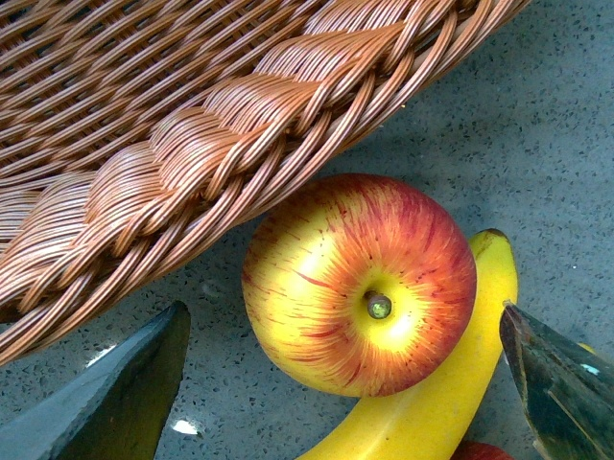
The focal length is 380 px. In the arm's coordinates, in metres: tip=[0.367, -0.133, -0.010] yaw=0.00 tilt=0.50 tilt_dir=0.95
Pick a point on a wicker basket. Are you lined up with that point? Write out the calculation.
Wicker basket: pixel (160, 120)
Spot straight below the gripper: (337, 313)
Error right in the picture ≈ -0.047 m
Error up in the picture ≈ 0.056 m
Picture right, in the arm's axes = (cos(yaw), sin(yaw)) = (cos(0.00), sin(0.00)) = (1.000, 0.000)
Picture up, in the arm's axes = (-sin(yaw), cos(yaw)) = (0.000, 1.000)
Move = error right × picture right + error up × picture up = -0.047 × (1.000, 0.000) + 0.056 × (0.000, 1.000) = (-0.047, 0.056) m
New position = tip + move = (0.367, -0.133) + (-0.047, 0.056) = (0.320, -0.077) m
Distance to move = √((-0.047)² + 0.056²) = 0.073 m
Lined up (within 0.02 m)? 0.073 ≥ 0.02, so no
